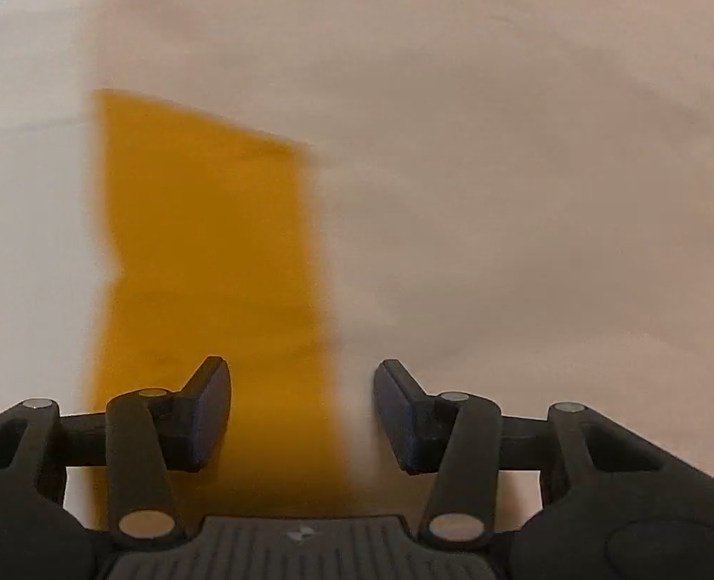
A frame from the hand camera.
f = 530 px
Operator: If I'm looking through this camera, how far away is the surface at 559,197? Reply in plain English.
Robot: The range from the camera to the surface at 559,197 is 20 centimeters.
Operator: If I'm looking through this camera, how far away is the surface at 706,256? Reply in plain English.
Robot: The range from the camera to the surface at 706,256 is 20 centimeters.
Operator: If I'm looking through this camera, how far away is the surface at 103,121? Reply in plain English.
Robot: The range from the camera to the surface at 103,121 is 19 centimeters.
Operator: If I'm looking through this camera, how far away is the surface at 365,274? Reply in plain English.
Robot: The range from the camera to the surface at 365,274 is 18 centimeters.
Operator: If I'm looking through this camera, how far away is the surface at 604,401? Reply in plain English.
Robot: The range from the camera to the surface at 604,401 is 17 centimeters.
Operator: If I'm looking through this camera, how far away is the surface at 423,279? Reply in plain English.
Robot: The range from the camera to the surface at 423,279 is 18 centimeters.
